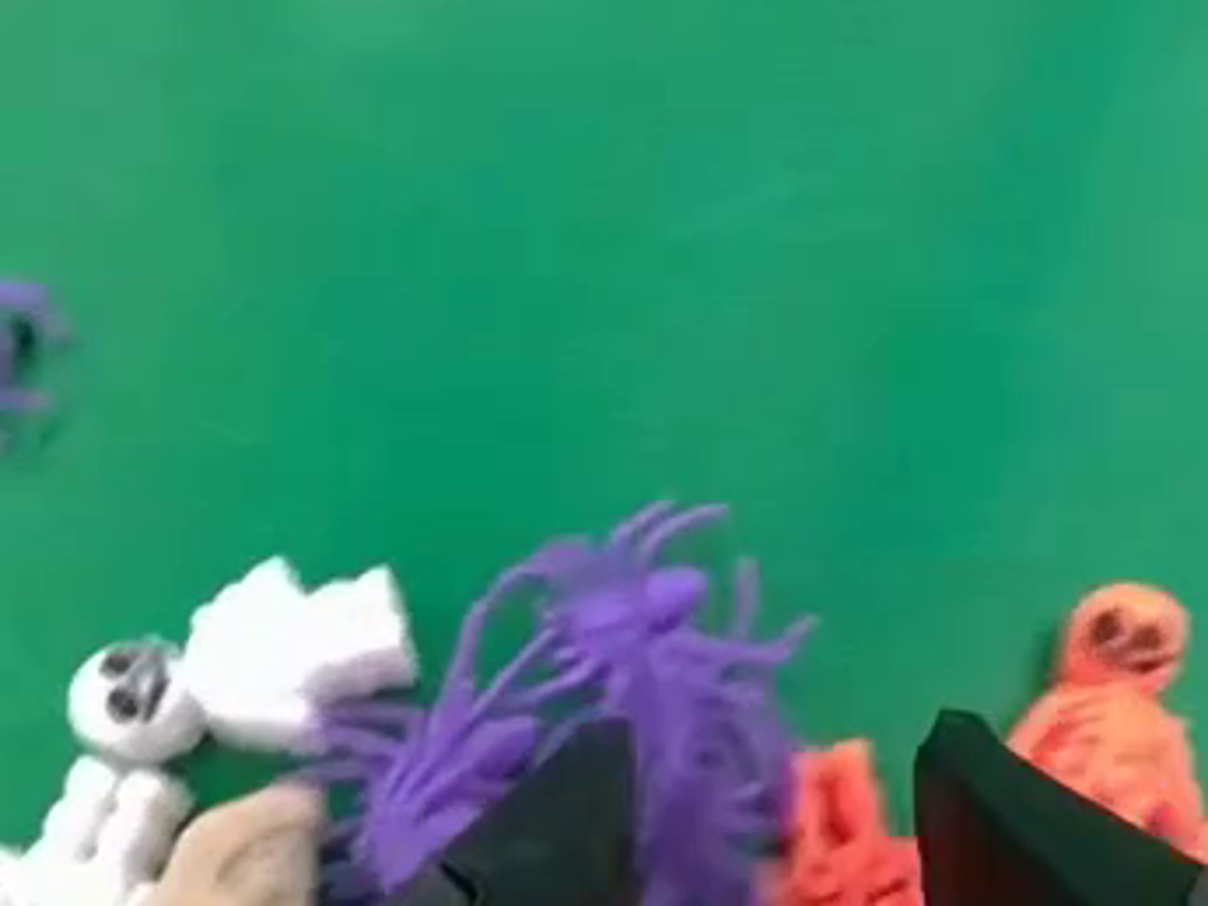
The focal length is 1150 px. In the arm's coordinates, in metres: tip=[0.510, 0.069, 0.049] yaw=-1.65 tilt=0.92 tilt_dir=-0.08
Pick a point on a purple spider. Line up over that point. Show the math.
Purple spider: pixel (653, 599)
Where the gripper would land: (763, 820)
Gap right in the image ≈ -0.013 m
Gap up in the image ≈ 0.027 m
Image right, in the arm's axes = (cos(yaw), sin(yaw)) = (cos(-1.65), sin(-1.65)) = (-0.079, -0.997)
Image up, in the arm's axes = (-sin(yaw), cos(yaw)) = (0.997, -0.079)
Move = gap right · image right + gap up · image up = -0.013 · (-0.079, -0.997) + 0.027 · (0.997, -0.079) = (0.028, 0.011) m
Target = tip + move = (0.510, 0.069) + (0.028, 0.011) = (0.538, 0.080) m
Distance to move = √(0.028² + 0.011²) = 0.030 m
Already lined up (within 0.02 m)? 0.030 ≥ 0.02, so no
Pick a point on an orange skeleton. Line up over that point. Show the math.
Orange skeleton: pixel (842, 858)
Where the gripper would land: (763, 820)
Gap right in the image ≈ 0.007 m
Gap up in the image ≈ -0.004 m
Image right, in the arm's axes = (cos(yaw), sin(yaw)) = (cos(-1.65), sin(-1.65)) = (-0.079, -0.997)
Image up, in the arm's axes = (-sin(yaw), cos(yaw)) = (0.997, -0.079)
Move = gap right · image right + gap up · image up = 0.007 · (-0.079, -0.997) + (-0.004) · (0.997, -0.079) = (-0.005, -0.007) m
Target = tip + move = (0.510, 0.069) + (-0.005, -0.007) = (0.505, 0.062) m
Distance to move = √((-0.005)² + (-0.007)²) = 0.009 m
Already lined up (within 0.02 m)? 0.009 < 0.02, so yes
